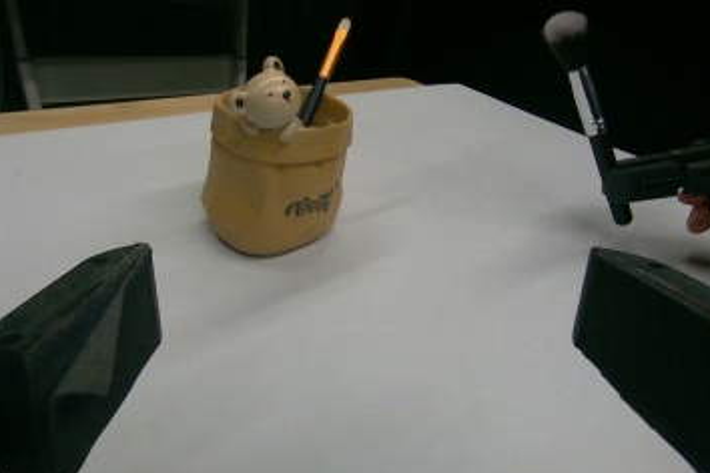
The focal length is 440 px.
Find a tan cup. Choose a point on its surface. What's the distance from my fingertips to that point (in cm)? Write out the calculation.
Where the fingertips would meet: at (360, 270), depth ≈ 11.4 cm
Tan cup: at (273, 189), depth ≈ 22.7 cm
Forward = object depth − fingertip depth = 22.7 − 11.4 = 11.3 cm
Right of the fingertips ≈ -3.6 cm
Down from the fingertips ≈ -3.5 cm
Straight-line distance = √(forward² + right² + down²) = √(11.3² + (-3.6)² + (-3.5)²) = 12.4 cm
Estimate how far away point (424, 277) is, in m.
0.26
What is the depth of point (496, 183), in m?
0.39
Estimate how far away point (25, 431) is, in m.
0.06
